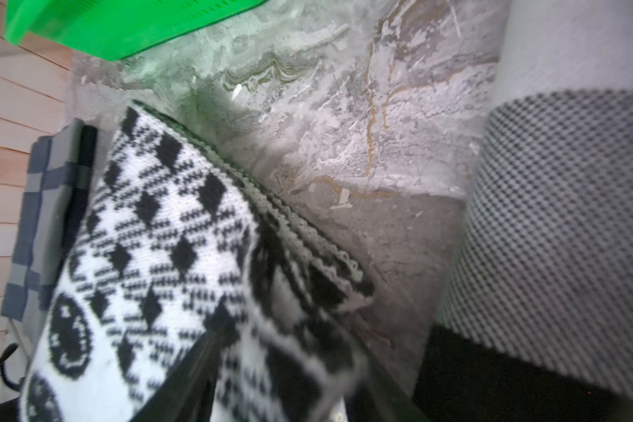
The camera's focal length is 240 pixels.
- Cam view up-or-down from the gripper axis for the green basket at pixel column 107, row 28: Up
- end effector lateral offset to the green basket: Left by 6.8 inches
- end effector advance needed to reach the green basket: 8.5 inches
